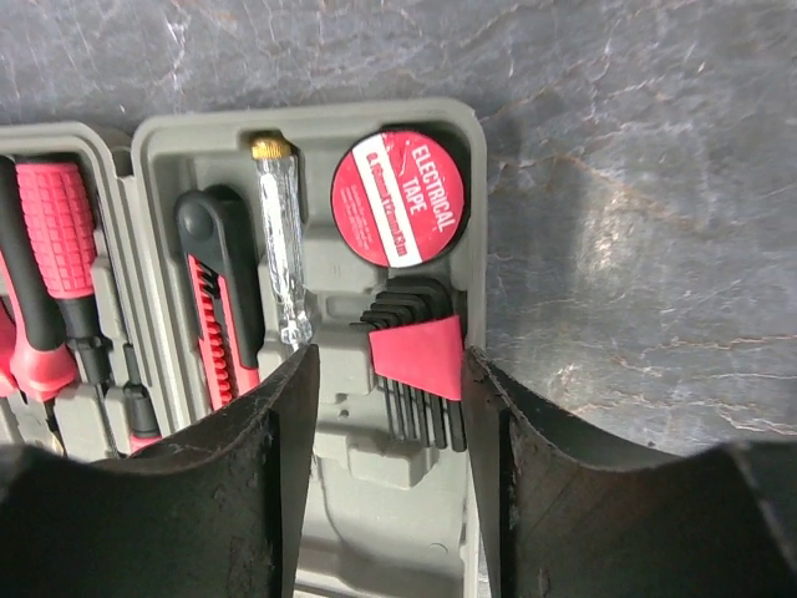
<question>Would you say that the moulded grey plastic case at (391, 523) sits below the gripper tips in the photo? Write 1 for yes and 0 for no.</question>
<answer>1.</answer>
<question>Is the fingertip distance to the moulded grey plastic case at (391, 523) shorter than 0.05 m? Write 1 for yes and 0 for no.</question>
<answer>0</answer>
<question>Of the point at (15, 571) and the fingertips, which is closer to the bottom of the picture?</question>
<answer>The point at (15, 571) is nearer the bottom of the picture than the fingertips.</answer>
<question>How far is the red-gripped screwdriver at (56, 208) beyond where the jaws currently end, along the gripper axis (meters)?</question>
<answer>About 0.067 m, forward only.</answer>
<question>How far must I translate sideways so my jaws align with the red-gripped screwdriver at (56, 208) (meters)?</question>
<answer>Looks like 0.129 m left.</answer>
